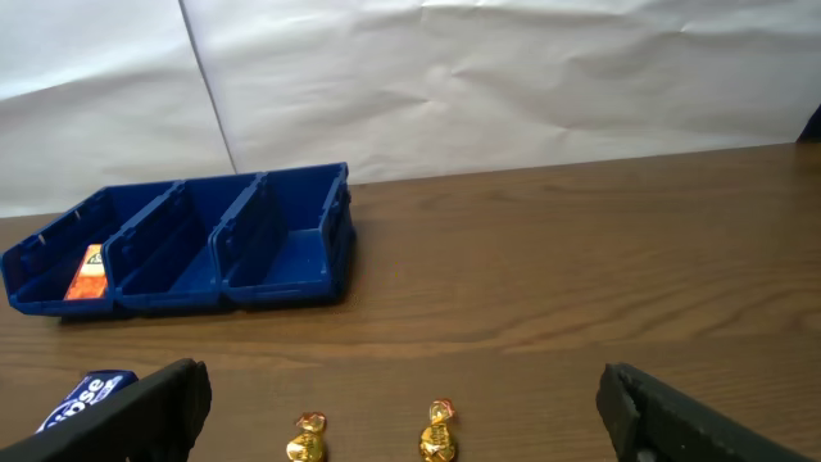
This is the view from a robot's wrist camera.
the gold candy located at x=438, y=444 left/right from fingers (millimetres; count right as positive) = +16
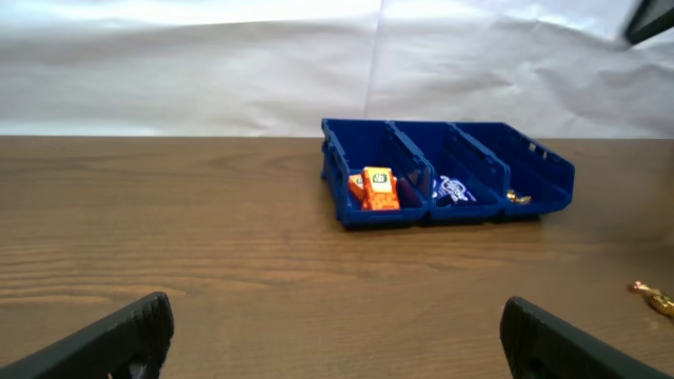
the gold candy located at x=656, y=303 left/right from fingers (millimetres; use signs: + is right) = +312
